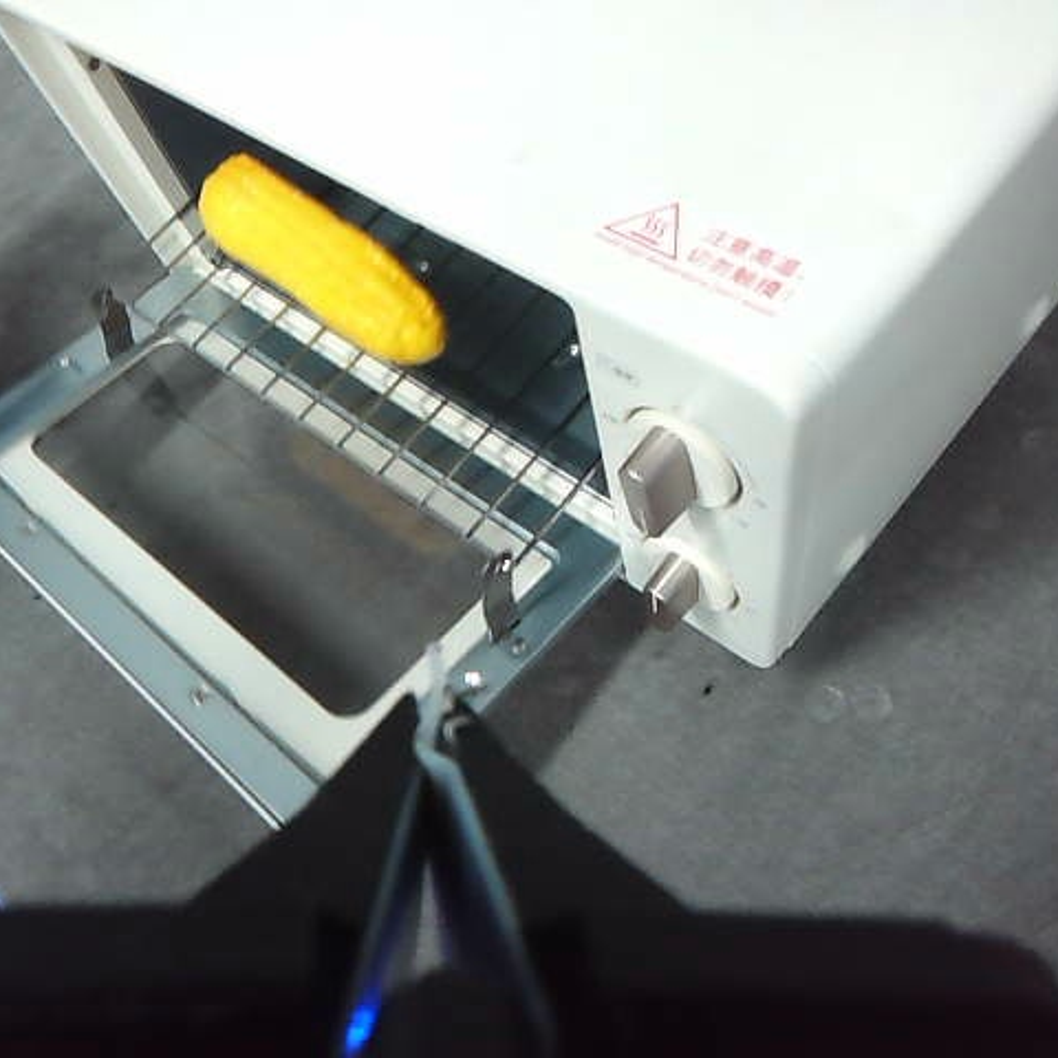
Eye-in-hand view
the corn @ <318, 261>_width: 3.7 cm
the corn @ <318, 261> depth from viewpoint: 37.7 cm
